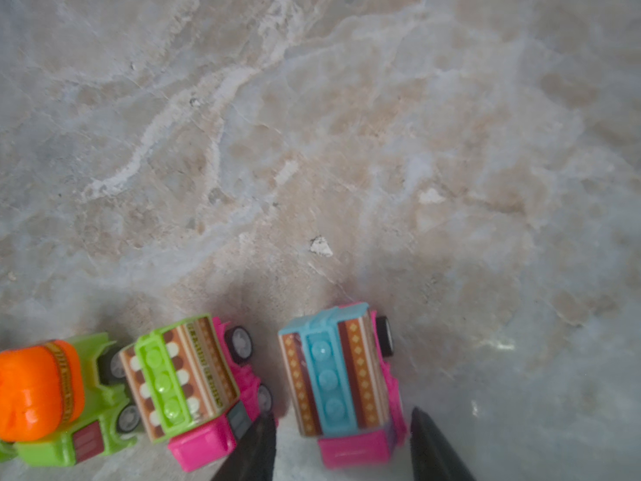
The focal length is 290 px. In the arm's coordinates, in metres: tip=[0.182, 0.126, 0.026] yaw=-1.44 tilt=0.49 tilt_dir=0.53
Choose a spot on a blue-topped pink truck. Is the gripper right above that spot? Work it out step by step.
Blue-topped pink truck: pixel (335, 375)
Where the gripper would land: (339, 427)
Error right in the image ~ 0.002 m
Error up in the image ~ 0.022 m
Image right, in the arm's axes = (cos(yaw), sin(yaw)) = (cos(-1.44), sin(-1.44)) = (0.130, -0.991)
Image up, in the arm's axes = (-sin(yaw), cos(yaw)) = (0.991, 0.130)
Move = error right * image right + error up * image up = 0.002 * (0.130, -0.991) + 0.022 * (0.991, 0.130) = (0.022, 0.001) m
Goal = tip + move = (0.182, 0.126) + (0.022, 0.001) = (0.204, 0.127) m
Length of the move = sqrt(0.022**2 + 0.001**2) = 0.022 m
Lined up (within 0.02 m)? 0.022 >= 0.02, so no
